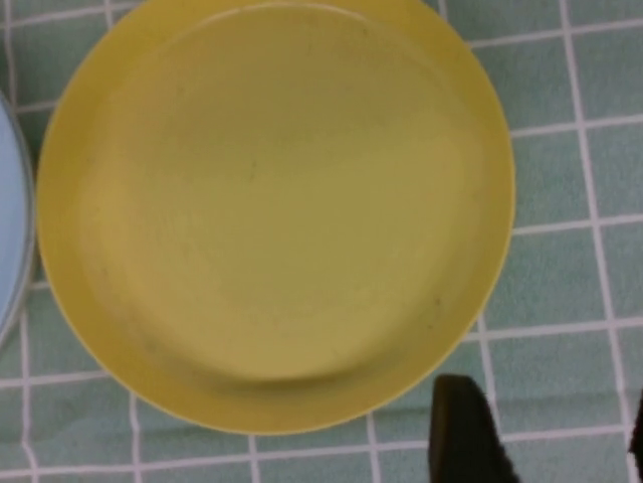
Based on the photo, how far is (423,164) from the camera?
26.4cm

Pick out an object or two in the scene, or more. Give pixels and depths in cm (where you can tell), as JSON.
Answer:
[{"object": "yellow plate", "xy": [276, 200], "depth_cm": 27.0}, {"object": "blue plate", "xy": [9, 221]}]

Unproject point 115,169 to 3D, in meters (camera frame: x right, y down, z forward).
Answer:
(-0.090, -0.036, 0.278)

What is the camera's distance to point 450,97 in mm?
262

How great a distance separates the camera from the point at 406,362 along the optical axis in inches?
9.75

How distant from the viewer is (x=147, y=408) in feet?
0.90

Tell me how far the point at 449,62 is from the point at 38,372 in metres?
0.23

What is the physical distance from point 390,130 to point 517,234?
7.1 centimetres

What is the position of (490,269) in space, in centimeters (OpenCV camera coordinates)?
(7.1, 0.8, 24.4)

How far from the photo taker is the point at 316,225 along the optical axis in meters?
0.27

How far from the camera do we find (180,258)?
10.73 inches

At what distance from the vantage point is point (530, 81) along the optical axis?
26.3cm

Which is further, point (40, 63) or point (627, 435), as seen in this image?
point (40, 63)

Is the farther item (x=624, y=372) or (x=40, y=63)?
(x=40, y=63)

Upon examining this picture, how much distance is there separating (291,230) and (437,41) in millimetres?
102

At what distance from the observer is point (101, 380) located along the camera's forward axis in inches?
10.93

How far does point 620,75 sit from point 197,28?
0.608ft
